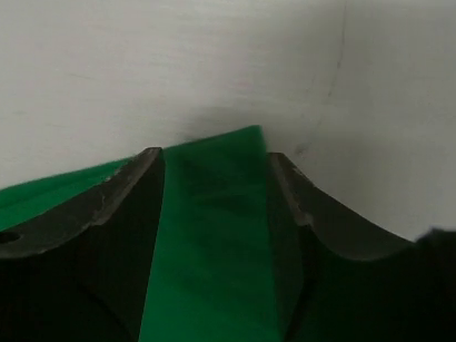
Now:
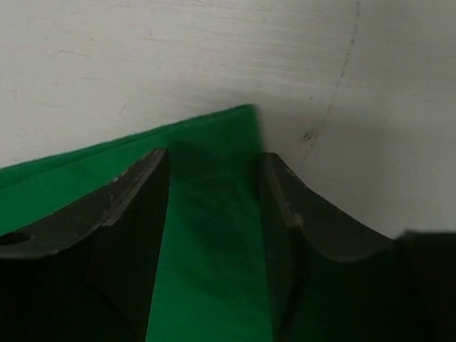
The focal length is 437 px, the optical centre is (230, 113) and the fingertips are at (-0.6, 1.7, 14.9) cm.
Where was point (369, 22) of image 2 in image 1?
[354, 47]
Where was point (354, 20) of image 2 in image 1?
[340, 45]
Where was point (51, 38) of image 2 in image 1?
[54, 59]
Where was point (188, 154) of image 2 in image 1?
[189, 170]
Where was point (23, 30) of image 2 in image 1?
[27, 53]
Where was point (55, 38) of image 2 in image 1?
[57, 59]
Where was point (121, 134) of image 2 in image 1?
[125, 153]
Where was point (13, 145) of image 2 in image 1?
[18, 165]
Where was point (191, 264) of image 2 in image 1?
[191, 277]
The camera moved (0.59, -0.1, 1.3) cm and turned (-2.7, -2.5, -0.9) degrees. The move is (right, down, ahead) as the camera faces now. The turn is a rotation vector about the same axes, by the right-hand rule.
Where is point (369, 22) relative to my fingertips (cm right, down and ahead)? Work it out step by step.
Same point in image 1: (354, 47)
Lens distortion: small
With the camera's turn undone = (354, 47) rotated by (2.7, 2.5, 0.9) degrees = (377, 27)
Parallax in x = 377 - 369 = 8 px, too small to triangulate
Depth by eye: about 13.0 cm
Right of the camera = (x - centre x) * depth / focal length = (369 - 230) * 13.0 / 437 = 4.1 cm
Down from the camera = (y - centre y) * depth / focal length = (22 - 113) * 13.0 / 437 = -2.7 cm
Offset = (right, down, depth) - fingertips = (4.1, -2.7, 13.0) - (-0.6, 1.7, 14.9) = (4.7, -4.4, -1.9) cm
Would closing now pinch that exact spot? no
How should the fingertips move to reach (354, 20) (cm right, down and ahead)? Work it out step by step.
Same point in image 1: (340, 45)
Lens distortion: small
With the camera's turn undone = (340, 45) rotated by (2.7, 2.5, 0.9) degrees = (363, 25)
Parallax in x = 363 - 354 = 9 px, too small to triangulate
Depth by eye: about 13.1 cm
Right of the camera = (x - centre x) * depth / focal length = (354 - 230) * 13.1 / 437 = 3.7 cm
Down from the camera = (y - centre y) * depth / focal length = (20 - 113) * 13.1 / 437 = -2.8 cm
Offset = (right, down, depth) - fingertips = (3.7, -2.8, 13.1) - (-0.6, 1.7, 14.9) = (4.3, -4.5, -1.8) cm
Would closing now pinch that exact spot? no
